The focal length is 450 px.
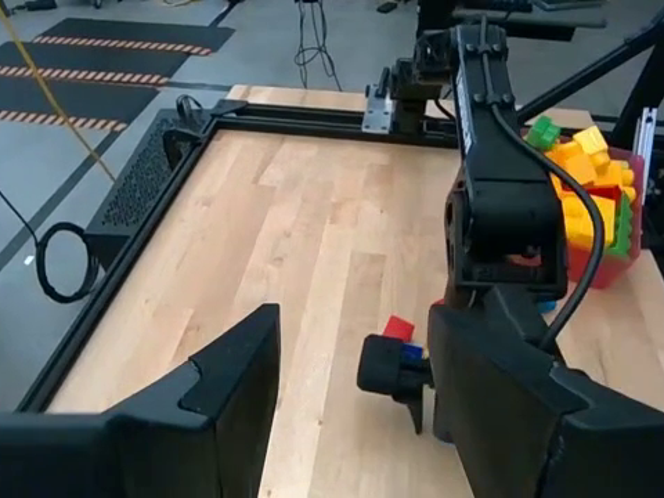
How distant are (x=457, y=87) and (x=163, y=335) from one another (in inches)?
16.80

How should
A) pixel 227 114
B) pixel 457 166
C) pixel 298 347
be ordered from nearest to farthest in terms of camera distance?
pixel 298 347
pixel 457 166
pixel 227 114

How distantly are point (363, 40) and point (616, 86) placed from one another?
1.63 m

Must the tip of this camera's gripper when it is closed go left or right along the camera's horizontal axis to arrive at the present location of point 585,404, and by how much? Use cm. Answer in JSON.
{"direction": "right", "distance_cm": 2.8}

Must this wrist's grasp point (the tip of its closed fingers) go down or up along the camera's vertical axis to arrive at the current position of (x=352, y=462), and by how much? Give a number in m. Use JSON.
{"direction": "down", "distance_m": 0.192}

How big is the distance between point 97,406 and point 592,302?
2.009 ft

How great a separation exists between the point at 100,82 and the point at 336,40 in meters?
1.61

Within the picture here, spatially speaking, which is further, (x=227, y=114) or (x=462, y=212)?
(x=227, y=114)

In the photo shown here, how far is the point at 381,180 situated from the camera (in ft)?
2.48

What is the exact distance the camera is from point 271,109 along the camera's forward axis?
0.89m

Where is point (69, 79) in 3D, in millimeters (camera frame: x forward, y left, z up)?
(2812, 1691, 1092)

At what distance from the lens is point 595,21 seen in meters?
1.07

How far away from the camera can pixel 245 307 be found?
572 mm

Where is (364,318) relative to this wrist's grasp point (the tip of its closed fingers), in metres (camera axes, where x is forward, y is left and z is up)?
(0.454, -0.034, -0.067)

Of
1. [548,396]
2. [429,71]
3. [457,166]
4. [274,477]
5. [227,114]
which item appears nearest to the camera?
[548,396]

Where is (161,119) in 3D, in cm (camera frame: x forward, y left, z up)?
(141.0, 54.6, 41.3)

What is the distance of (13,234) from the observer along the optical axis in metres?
1.85

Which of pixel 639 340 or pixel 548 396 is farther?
pixel 639 340

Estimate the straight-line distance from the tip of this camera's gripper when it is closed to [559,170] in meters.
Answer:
0.28

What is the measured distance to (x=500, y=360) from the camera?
0.248ft

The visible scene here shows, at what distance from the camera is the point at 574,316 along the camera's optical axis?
57.1cm

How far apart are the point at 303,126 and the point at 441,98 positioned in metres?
0.34

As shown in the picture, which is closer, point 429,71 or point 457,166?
point 429,71

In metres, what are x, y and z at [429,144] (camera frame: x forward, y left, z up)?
(0.827, -0.177, 0.191)

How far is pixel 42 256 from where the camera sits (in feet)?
4.57

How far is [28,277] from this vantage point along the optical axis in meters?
1.69

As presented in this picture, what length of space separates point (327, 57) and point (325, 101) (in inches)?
88.21
